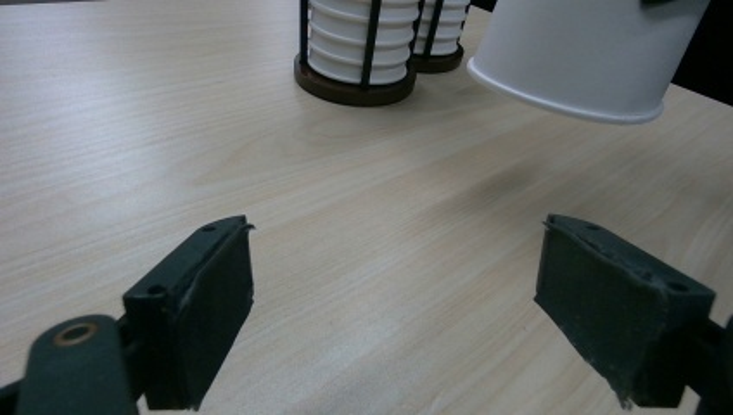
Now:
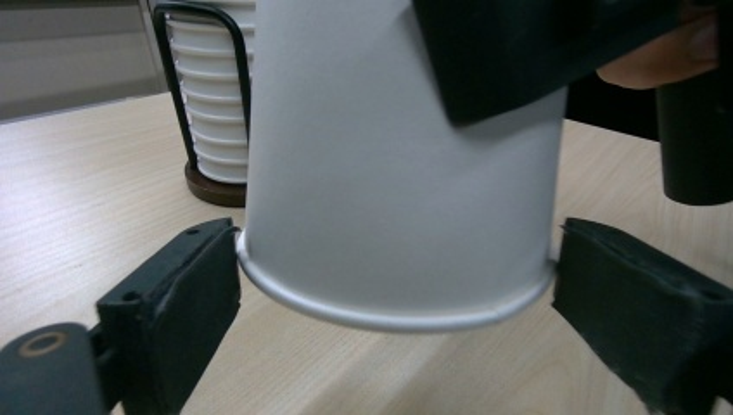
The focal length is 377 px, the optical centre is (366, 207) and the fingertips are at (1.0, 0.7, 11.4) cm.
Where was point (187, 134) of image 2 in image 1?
[304, 28]
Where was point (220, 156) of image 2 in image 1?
[337, 53]
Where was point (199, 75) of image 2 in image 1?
out of view
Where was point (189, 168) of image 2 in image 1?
[298, 62]
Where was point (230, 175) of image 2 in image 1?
[343, 73]
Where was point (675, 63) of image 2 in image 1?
out of view
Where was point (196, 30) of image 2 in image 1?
out of view
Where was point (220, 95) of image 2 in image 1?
out of view
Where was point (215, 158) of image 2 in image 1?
[331, 54]
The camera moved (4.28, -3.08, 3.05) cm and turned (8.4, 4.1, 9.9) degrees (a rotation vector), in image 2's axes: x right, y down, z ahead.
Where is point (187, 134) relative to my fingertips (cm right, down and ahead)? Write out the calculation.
In image 1: (304, 28)
Lens distortion: small
Corrected for the turn = (304, 28) rotated by (-8.4, -4.1, -9.9) degrees = (256, 104)
Disparity in x = 256 - 187 = 69 px
Pixels from centre = 256 - 366 = -110 px
Depth = (focal length · move right - pixels from centre · move ahead) / disparity = (377 · 4.28 - (-110) · 3.05) / 69 = (1613.56 - (-335.5)) / 69 = 1949.06 / 69 = 28.2 cm
Right of the camera = (x - centre x) · depth / focal length = (187 - 366) · 28.2 / 377 = -13.4 cm
Down from the camera = (y - centre y) · depth / focal length = (134 - 207) · 28.2 / 377 = -5.5 cm
From the fingertips = (right, down, depth) - fingertips = (-13.4, -5.5, 28.2) - (1.0, 0.7, 11.4) = (-14.4, -6.2, 16.8) cm
Between the fingers? no
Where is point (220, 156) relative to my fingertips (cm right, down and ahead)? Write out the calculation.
In image 1: (337, 53)
Lens distortion: small
Corrected for the turn = (337, 53) rotated by (-8.4, -4.1, -9.9) degrees = (291, 122)
Disparity in x = 291 - 220 = 71 px
Pixels from centre = 291 - 366 = -75 px
Depth = (focal length · move right - pixels from centre · move ahead) / disparity = (377 · 4.28 - (-75) · 3.05) / 71 = (1613.56 - (-228.75)) / 71 = 1842.31 / 71 = 25.9 cm
Right of the camera = (x - centre x) · depth / focal length = (220 - 366) · 25.9 / 377 = -10.0 cm
Down from the camera = (y - centre y) · depth / focal length = (156 - 207) · 25.9 / 377 = -3.5 cm
From the fingertips = (right, down, depth) - fingertips = (-10.0, -3.5, 25.9) - (1.0, 0.7, 11.4) = (-11.0, -4.2, 14.5) cm
Between the fingers? no
